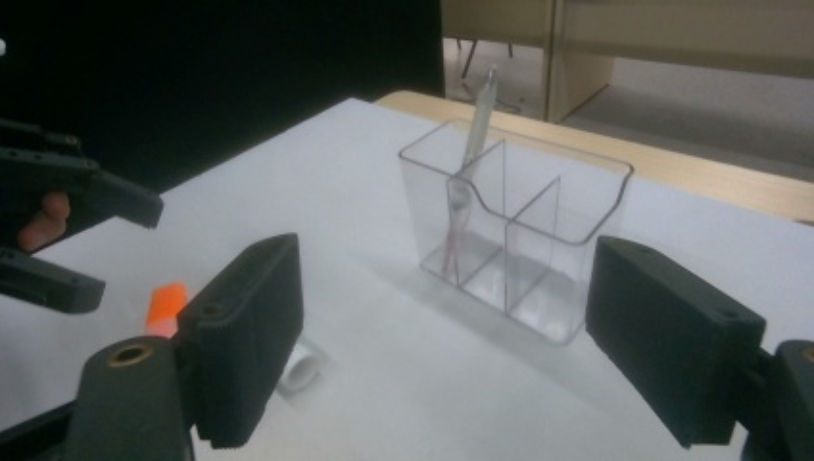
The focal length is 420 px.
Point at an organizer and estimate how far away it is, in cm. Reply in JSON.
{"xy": [482, 216], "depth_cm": 24.2}
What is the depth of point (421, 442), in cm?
22.8
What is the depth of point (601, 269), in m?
0.094
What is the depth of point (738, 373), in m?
0.066
